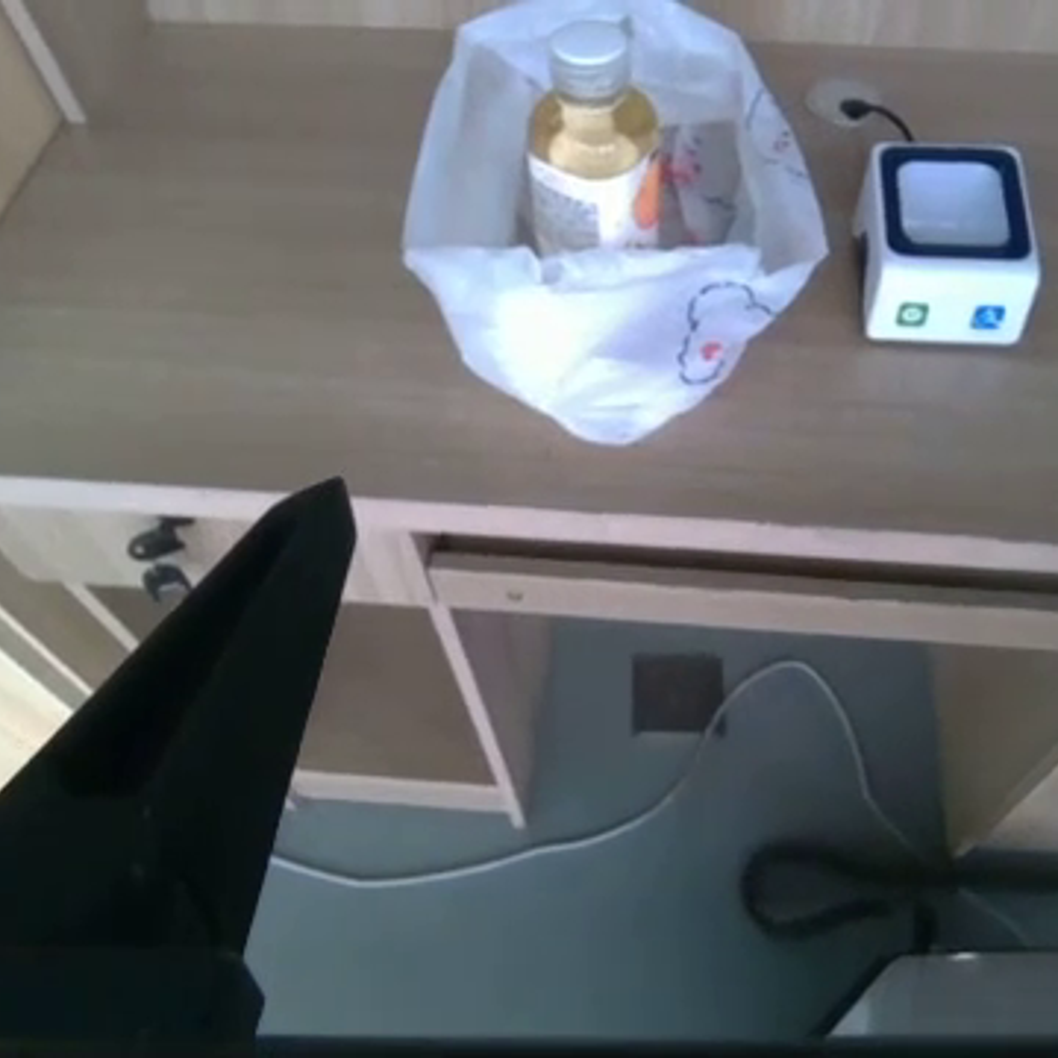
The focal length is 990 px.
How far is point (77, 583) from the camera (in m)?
0.69
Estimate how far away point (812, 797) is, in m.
1.17
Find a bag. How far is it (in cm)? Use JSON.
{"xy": [606, 333], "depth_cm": 50.6}
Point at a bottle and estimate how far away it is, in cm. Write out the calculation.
Position in the image: (592, 163)
Edges: (531, 139), (658, 132)
Size in pixels = √((658 - 531)² + (139 - 132)²) = 127 px
True size ≈ 6.5 cm
Depth = focal length · true size / size in pixels = 990 · 6.5 / 127 = 50.7 cm
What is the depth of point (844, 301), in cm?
62.9
